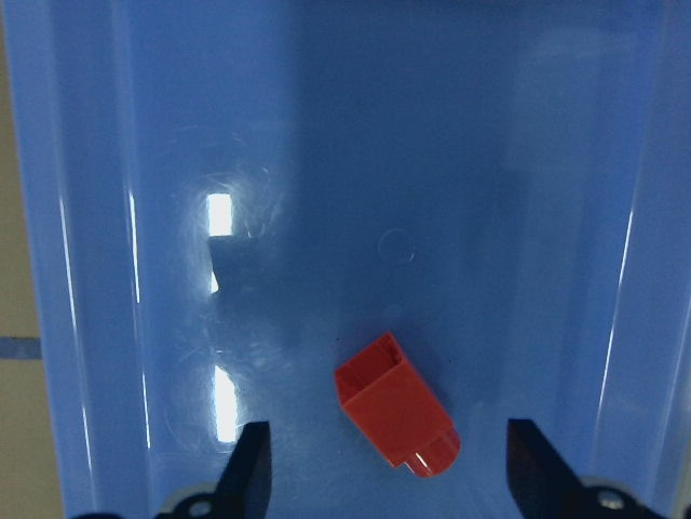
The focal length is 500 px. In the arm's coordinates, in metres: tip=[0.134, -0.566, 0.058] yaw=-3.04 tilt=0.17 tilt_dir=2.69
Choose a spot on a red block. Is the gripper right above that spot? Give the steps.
Red block: pixel (393, 407)
Where the gripper would land: (368, 392)
Gap right in the picture ≈ 0.010 m
Gap up in the picture ≈ -0.008 m
Picture right, in the arm's axes = (cos(yaw), sin(yaw)) = (cos(-3.04), sin(-3.04)) = (-0.995, -0.101)
Picture up, in the arm's axes = (-sin(yaw), cos(yaw)) = (0.101, -0.995)
Move = gap right · picture right + gap up · picture up = 0.010 · (-0.995, -0.101) + (-0.008) · (0.101, -0.995) = (-0.011, 0.007) m
New position = tip + move = (0.134, -0.566) + (-0.011, 0.007) = (0.123, -0.559) m
Length of the move = √((-0.011)² + 0.007²) = 0.013 m
Lined up (within 0.02 m)? 0.013 < 0.02, so yes
